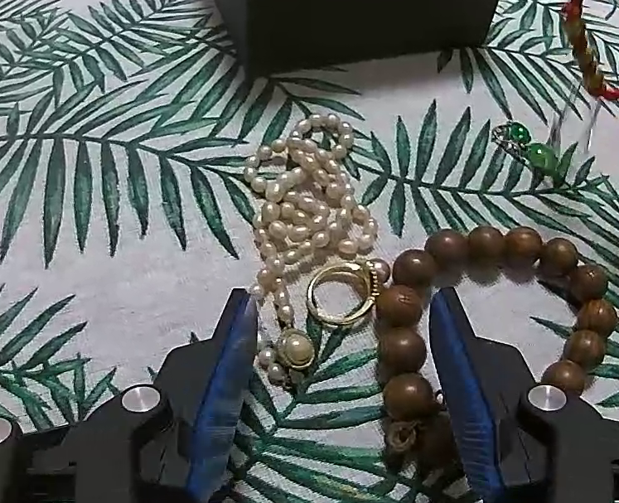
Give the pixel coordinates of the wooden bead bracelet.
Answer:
[500, 316]

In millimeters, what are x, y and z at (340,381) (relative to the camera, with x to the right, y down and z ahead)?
(8, 37, 141)

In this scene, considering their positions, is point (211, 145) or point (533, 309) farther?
point (211, 145)

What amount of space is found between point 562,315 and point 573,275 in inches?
0.55

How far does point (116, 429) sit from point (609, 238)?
18.1 centimetres

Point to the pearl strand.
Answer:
(300,208)

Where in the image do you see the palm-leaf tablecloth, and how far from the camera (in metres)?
(13, 191), 0.167 metres

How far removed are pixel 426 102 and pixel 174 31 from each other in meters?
0.13

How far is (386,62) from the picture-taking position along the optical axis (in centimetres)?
22.3

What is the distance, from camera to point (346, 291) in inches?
6.16

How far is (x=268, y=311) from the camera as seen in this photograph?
151 mm

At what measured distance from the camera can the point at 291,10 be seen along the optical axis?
185mm

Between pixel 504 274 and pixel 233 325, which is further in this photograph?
pixel 504 274

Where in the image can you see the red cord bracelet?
(598, 42)

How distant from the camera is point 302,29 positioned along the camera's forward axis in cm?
19.5

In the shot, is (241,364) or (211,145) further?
(211,145)

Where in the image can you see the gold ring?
(340, 291)

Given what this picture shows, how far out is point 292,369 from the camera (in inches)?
5.49

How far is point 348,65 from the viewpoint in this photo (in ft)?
0.72

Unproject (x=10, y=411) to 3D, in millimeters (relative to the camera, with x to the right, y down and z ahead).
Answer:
(-86, 49, 125)

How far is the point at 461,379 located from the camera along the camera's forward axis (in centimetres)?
9.0

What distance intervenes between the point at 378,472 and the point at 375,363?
0.03 m
